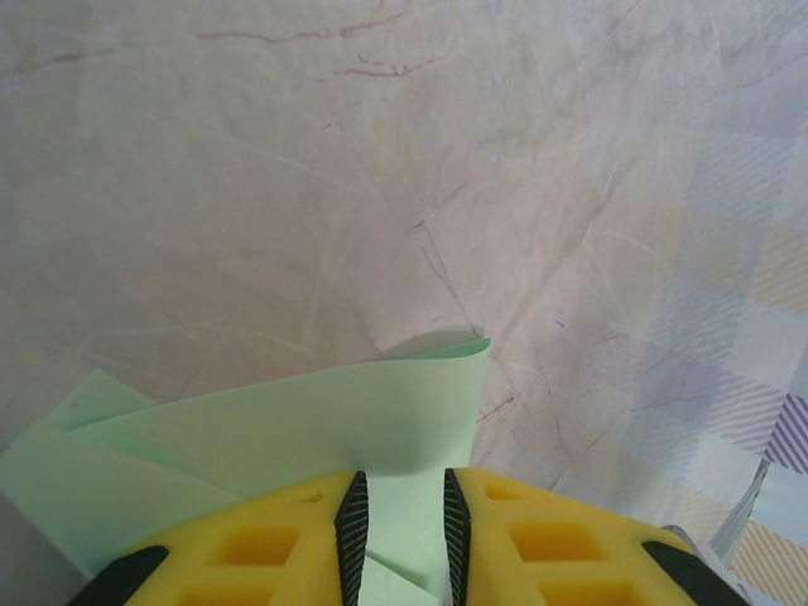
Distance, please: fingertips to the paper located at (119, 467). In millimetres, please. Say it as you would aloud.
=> Fifty millimetres.
